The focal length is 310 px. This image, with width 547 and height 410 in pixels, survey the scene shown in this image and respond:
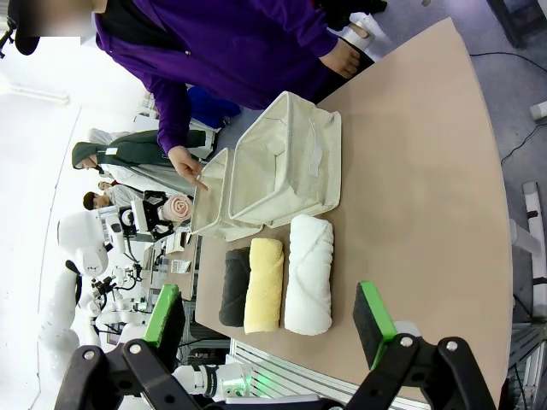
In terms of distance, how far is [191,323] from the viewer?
2117mm

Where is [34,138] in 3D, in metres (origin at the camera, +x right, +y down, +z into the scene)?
(-4.414, -1.332, 4.377)

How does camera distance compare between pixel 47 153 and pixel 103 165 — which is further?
pixel 47 153

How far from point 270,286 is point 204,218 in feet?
1.46

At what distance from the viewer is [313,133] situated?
594mm

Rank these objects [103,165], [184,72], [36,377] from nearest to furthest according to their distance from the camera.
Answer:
[184,72], [103,165], [36,377]

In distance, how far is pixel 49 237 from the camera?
423.6 cm

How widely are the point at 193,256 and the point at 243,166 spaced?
57.65 inches

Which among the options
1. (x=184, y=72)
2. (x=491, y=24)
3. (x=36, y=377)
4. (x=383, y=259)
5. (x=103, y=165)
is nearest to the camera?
(x=383, y=259)

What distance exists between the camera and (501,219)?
308mm

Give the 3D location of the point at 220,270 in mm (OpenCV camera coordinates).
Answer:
(-192, 209, 1071)

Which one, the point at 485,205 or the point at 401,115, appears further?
the point at 401,115

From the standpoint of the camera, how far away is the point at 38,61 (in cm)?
361.4

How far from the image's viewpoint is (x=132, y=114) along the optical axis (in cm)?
491.6

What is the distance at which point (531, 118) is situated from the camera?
0.89 m

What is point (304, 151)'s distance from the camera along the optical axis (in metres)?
0.57

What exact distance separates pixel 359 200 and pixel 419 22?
1625 mm

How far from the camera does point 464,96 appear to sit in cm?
37.6

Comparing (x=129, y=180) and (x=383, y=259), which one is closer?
(x=383, y=259)

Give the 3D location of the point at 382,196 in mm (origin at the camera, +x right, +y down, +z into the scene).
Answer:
(180, -24, 496)

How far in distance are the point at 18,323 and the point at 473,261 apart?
5.44 metres

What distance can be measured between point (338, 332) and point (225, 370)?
72.3cm

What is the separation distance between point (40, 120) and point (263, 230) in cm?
589.8
